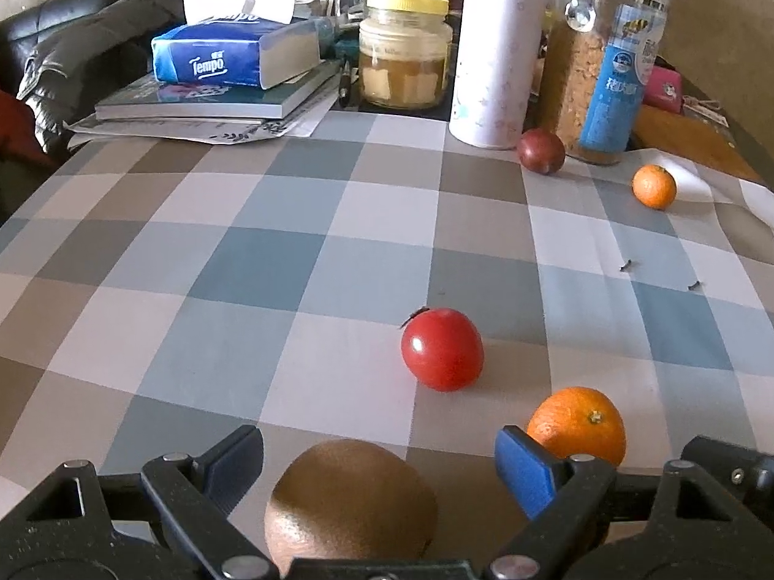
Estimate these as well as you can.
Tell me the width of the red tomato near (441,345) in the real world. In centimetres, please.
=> Around 3.6 centimetres.
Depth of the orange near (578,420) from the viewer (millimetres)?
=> Around 161 millimetres.
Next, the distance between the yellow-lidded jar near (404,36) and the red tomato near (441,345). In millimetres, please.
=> Around 314 millimetres.
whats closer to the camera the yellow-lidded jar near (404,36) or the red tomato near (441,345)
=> The red tomato.
